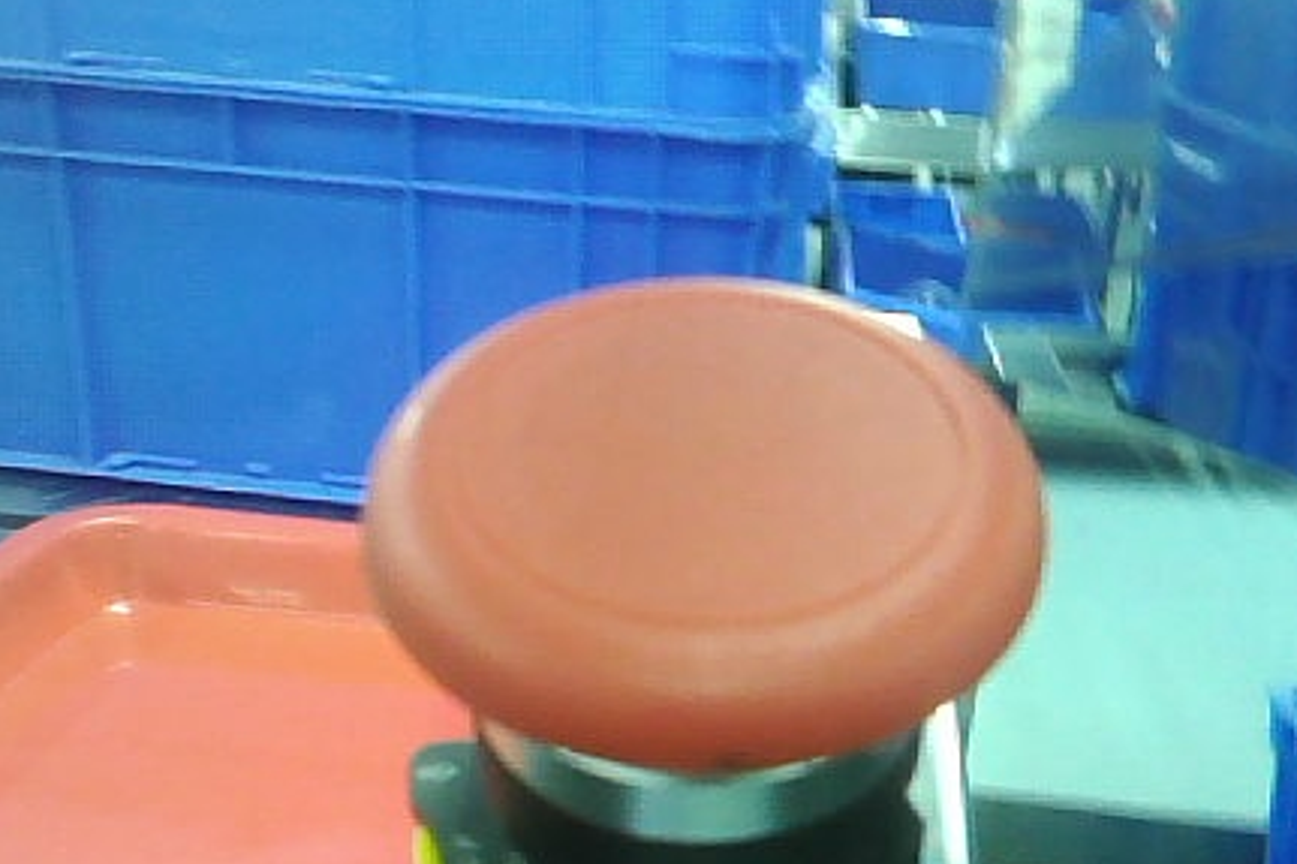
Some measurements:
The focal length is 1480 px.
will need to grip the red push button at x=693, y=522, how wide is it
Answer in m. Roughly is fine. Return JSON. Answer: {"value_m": 0.04}
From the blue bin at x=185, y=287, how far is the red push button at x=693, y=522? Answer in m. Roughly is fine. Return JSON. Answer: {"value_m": 0.55}
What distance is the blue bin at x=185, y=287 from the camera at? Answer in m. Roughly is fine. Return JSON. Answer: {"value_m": 0.58}
